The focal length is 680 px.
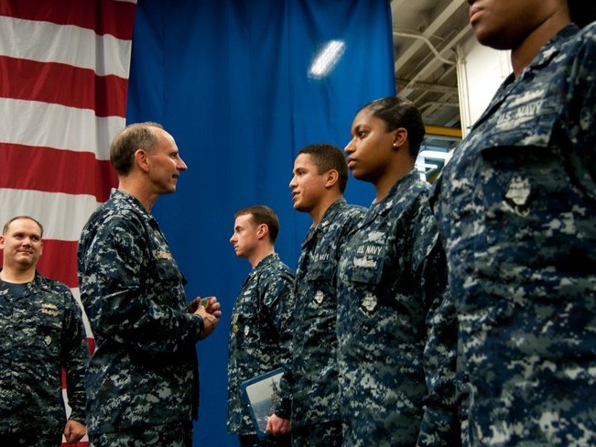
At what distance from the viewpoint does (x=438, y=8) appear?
240 inches

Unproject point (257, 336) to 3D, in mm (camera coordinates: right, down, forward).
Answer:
(-163, 462, 2809)

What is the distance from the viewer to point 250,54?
510 cm

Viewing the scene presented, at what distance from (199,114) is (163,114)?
243 millimetres

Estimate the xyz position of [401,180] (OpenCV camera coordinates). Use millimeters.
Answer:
(272, -112, 1785)

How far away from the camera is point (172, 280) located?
6.53 feet

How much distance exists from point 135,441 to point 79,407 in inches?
49.0

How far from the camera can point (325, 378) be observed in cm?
198

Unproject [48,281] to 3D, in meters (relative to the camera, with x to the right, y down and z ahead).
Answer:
(-1.11, 0.26, 3.13)

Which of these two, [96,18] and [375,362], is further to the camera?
[96,18]

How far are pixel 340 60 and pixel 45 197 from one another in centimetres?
238

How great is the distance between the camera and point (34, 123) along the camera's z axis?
4465 mm

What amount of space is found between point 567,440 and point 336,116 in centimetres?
457

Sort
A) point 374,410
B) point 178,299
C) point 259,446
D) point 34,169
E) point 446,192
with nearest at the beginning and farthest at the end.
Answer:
point 446,192
point 374,410
point 178,299
point 259,446
point 34,169

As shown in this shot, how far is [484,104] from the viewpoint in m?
5.76

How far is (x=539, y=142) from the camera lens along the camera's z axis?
0.82m

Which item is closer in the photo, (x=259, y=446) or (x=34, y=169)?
(x=259, y=446)

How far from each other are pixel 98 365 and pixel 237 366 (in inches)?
40.9

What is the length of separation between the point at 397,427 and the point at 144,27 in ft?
13.4

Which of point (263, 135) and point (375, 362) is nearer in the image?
point (375, 362)

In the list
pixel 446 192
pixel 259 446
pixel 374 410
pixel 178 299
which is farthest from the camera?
pixel 259 446

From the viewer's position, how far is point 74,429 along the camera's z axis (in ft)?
9.20

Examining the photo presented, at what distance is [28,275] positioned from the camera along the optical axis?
10.1ft
